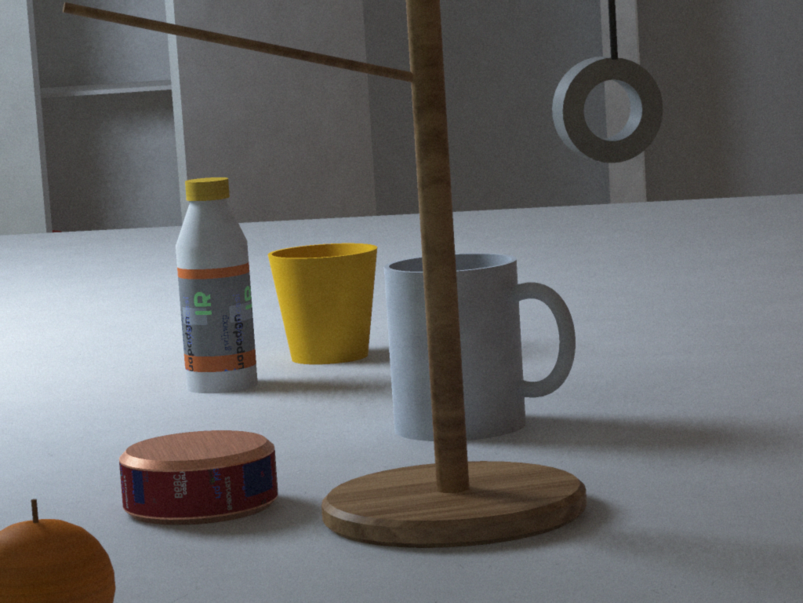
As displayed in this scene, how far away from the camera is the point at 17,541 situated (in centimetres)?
101.7

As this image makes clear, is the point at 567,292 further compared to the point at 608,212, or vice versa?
the point at 608,212

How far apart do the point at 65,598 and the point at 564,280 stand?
1.107 m

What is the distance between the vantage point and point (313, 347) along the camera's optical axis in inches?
67.87

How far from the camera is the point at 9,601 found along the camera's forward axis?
3.302 feet

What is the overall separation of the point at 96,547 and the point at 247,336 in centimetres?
62.1

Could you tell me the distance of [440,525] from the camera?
3.860ft

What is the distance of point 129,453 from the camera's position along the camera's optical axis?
128.4 cm

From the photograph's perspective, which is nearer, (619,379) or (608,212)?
(619,379)

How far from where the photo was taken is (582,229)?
7.937 ft

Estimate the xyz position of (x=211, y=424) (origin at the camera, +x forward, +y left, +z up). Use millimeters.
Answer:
(1531, 123, -79)

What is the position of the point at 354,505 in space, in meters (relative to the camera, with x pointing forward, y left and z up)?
(1.222, 0.024, -0.105)

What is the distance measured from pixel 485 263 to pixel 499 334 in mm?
71

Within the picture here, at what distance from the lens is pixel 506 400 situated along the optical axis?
143.9 centimetres

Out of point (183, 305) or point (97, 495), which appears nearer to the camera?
point (97, 495)

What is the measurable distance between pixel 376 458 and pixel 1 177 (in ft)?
5.740

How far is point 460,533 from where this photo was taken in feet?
3.858

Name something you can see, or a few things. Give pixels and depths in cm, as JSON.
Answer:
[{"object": "can", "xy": [198, 477], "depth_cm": 125.4}, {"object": "bottle", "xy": [215, 293], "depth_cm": 162.9}]
